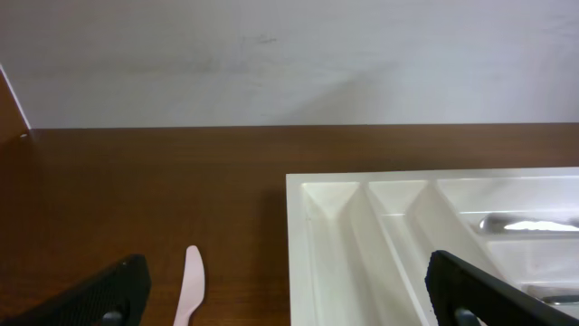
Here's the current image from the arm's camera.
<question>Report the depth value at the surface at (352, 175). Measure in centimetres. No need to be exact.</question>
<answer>37</answer>
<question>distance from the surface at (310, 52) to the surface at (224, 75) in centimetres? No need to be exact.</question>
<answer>17</answer>
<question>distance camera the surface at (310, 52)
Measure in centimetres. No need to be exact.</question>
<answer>55</answer>
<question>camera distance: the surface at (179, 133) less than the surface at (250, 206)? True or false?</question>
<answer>false</answer>
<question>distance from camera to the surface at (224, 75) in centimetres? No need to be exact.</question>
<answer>57</answer>
